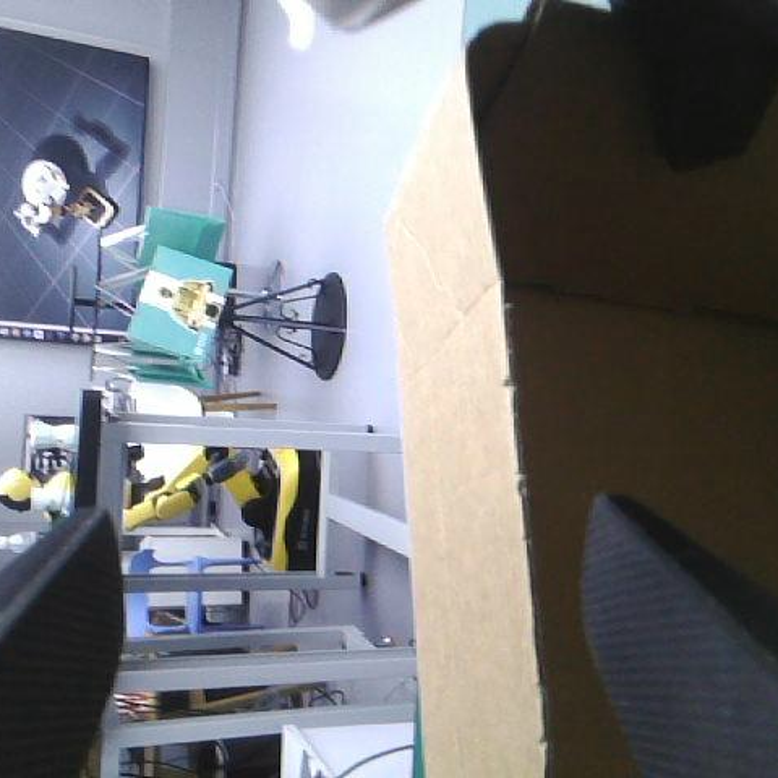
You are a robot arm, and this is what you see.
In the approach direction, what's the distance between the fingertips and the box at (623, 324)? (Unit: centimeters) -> approx. 18.3 cm
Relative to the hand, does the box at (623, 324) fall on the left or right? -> right
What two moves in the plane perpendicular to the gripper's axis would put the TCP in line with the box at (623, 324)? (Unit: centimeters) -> right 10.4 cm and down 2.6 cm
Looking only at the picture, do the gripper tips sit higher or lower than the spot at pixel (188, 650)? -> higher
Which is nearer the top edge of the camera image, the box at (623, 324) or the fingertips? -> the box at (623, 324)
